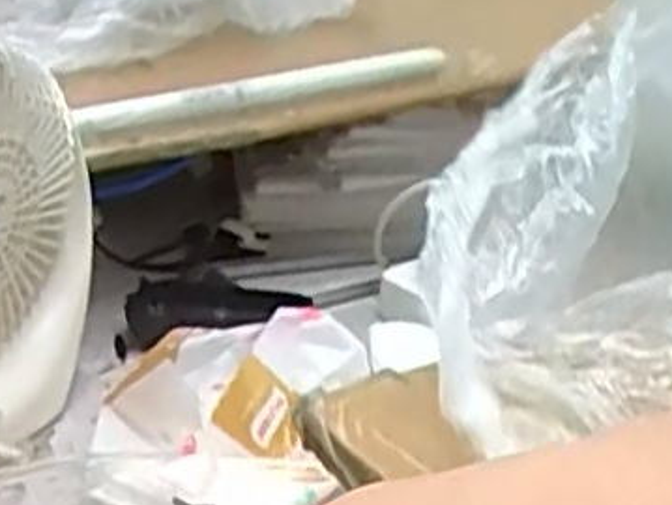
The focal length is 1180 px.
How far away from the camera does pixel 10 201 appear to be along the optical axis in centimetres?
56.2

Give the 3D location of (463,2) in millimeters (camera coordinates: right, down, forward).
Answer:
(120, -237, 1122)

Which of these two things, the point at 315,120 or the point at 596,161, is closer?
the point at 596,161

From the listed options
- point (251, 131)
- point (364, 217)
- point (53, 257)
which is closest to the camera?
point (53, 257)

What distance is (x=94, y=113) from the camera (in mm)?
698

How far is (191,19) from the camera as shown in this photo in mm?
914

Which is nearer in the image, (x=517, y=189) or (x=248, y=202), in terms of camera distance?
(x=517, y=189)

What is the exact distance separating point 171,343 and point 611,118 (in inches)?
9.59

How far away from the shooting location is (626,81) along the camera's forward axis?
44.4cm

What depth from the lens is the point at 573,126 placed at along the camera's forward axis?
461 mm

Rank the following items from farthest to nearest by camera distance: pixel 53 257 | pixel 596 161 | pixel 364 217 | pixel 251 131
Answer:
pixel 364 217 > pixel 251 131 > pixel 53 257 > pixel 596 161

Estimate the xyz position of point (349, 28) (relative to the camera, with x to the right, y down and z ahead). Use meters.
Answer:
(0.011, -0.194, 1.022)

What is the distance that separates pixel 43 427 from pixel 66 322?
5.8 cm

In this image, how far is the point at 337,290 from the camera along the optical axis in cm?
79.0

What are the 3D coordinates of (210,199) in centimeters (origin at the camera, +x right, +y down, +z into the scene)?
(-10.7, -4.5, 99.8)

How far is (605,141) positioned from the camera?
432mm

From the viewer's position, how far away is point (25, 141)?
563mm

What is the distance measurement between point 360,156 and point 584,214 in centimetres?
47.7

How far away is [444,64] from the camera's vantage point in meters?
0.817

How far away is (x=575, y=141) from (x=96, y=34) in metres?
0.484

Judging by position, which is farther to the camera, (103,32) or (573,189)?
(103,32)

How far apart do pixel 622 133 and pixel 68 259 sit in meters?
0.318

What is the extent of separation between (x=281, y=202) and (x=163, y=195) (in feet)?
0.399
